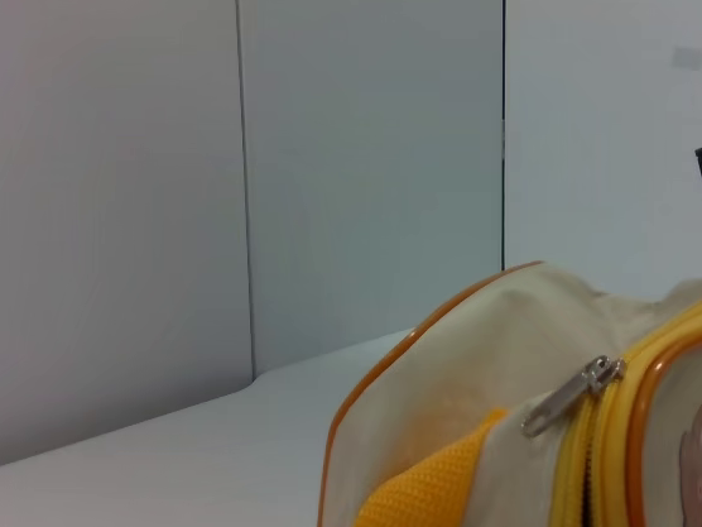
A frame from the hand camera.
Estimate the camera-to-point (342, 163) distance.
0.700 meters
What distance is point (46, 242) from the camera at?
0.486 meters
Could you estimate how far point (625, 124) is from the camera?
0.836 meters
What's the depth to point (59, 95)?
0.489 meters
